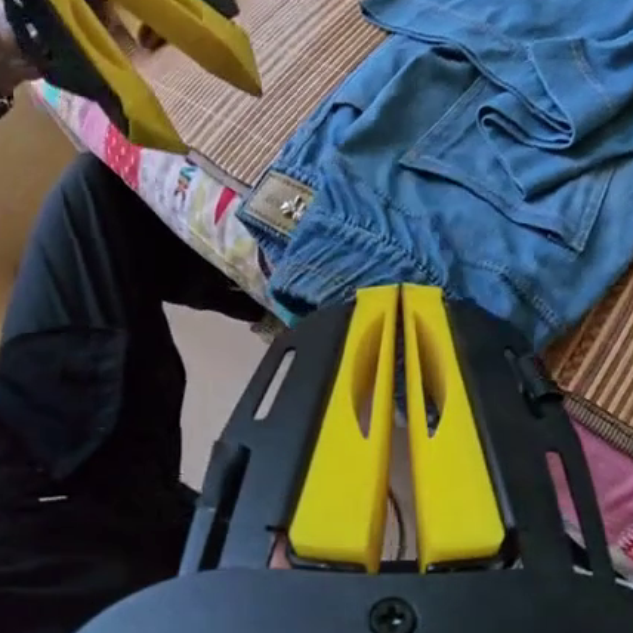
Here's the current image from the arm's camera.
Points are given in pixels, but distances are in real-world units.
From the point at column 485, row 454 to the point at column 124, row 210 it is 0.476 metres.
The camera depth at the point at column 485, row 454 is 0.070 metres.
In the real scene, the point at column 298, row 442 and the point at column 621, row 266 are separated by 0.227 metres, point to point.
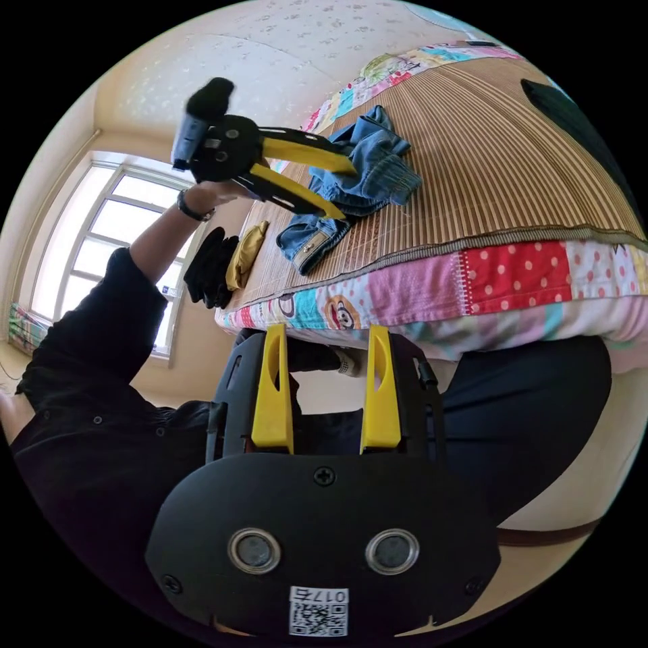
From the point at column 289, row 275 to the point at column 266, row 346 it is 0.291 metres.
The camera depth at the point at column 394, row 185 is 0.159 metres.
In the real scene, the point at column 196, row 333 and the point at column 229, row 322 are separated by 0.841 metres, point to point.
